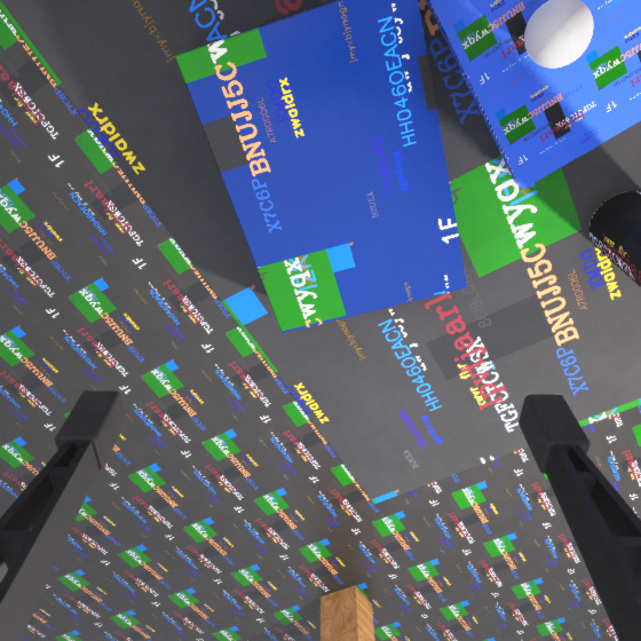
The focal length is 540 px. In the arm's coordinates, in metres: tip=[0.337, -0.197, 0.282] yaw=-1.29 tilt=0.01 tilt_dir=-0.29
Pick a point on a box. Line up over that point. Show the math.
Box: at (332, 158)
Going straight down, the gripper lands at: (322, 141)
Error right in the image ≈ 0.007 m
Error up in the image ≈ -0.011 m
Image right, in the arm's axes = (cos(yaw), sin(yaw)) = (cos(-1.29), sin(-1.29)) = (0.277, -0.961)
Image up, in the arm's axes = (-sin(yaw), cos(yaw)) = (0.961, 0.277)
Move = error right × image right + error up × image up = 0.007 × (0.277, -0.961) + (-0.011) × (0.961, 0.277) = (-0.009, -0.010) m
Goal = tip + move = (0.337, -0.197) + (-0.009, -0.010) = (0.328, -0.207) m
Distance to move = √((-0.009)² + (-0.010)²) = 0.013 m
Lined up before the move (within 0.02 m)? 0.013 < 0.02, so yes
